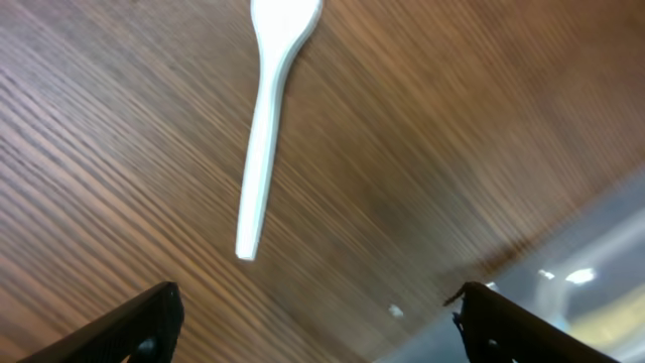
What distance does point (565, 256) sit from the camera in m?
0.192

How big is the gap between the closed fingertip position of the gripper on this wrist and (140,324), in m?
0.046

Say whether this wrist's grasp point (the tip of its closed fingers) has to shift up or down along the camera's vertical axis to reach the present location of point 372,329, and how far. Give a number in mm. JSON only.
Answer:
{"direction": "down", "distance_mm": 59}

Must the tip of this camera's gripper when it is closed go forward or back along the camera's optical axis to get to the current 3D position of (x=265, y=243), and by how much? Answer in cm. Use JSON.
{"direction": "forward", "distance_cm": 8.7}

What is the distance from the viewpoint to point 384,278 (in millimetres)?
193

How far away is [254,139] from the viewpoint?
0.530 ft

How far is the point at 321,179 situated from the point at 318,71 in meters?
0.054

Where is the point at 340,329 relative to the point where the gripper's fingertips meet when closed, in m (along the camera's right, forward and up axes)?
(0.012, 0.109, -0.058)

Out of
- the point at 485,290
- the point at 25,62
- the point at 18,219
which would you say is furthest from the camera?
the point at 18,219

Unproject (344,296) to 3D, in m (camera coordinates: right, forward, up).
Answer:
(0.013, 0.196, -0.069)

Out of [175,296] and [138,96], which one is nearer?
[175,296]

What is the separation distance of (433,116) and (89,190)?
18.1 cm

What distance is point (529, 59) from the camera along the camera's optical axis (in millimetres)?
155

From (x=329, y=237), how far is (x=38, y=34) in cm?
16.7

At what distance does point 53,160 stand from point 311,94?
0.442ft

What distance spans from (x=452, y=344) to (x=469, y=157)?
125 mm

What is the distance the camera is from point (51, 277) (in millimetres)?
187

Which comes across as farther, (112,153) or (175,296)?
(112,153)

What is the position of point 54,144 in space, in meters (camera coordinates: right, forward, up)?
(-0.134, 0.161, 0.019)

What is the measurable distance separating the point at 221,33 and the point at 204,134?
0.048 m

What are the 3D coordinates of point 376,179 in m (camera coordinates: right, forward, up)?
(0.028, 0.172, 0.001)

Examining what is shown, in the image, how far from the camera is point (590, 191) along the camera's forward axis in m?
0.178

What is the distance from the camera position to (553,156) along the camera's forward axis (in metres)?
0.171

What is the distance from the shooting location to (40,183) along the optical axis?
0.550 feet

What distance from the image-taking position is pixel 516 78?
157mm

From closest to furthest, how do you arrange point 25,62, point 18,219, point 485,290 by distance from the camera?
point 485,290, point 25,62, point 18,219
